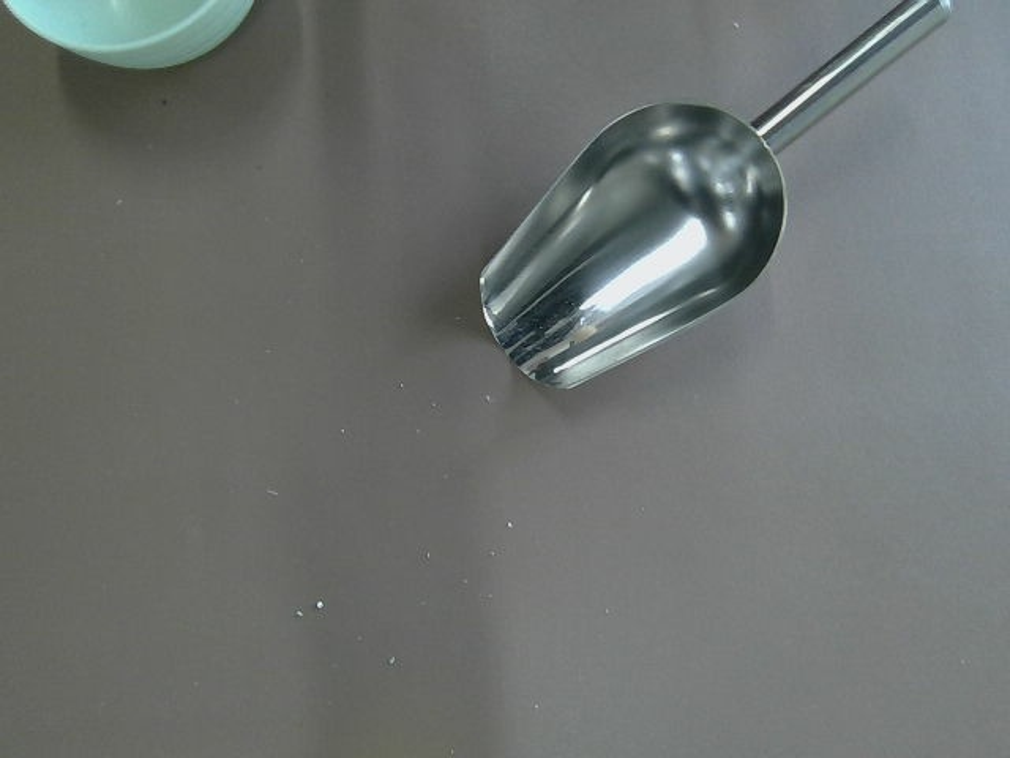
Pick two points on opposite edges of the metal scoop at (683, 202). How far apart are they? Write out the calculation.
Actual size ≈ 20.6 cm
Edges: (491, 331), (878, 73)
Apparent size = √((878 - 491)² + (331 - 73)²) = 465 px
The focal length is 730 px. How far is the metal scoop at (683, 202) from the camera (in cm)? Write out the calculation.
Distance = focal length · actual size / apparent size = 730 · 20.6 / 465 = 32.3 cm
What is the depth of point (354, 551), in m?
0.364
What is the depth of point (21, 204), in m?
0.391
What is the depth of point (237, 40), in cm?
38.9
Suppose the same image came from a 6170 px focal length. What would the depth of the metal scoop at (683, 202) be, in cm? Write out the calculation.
Distance = focal length · actual size / apparent size = 6170 · 20.6 / 465 = 273.3 cm
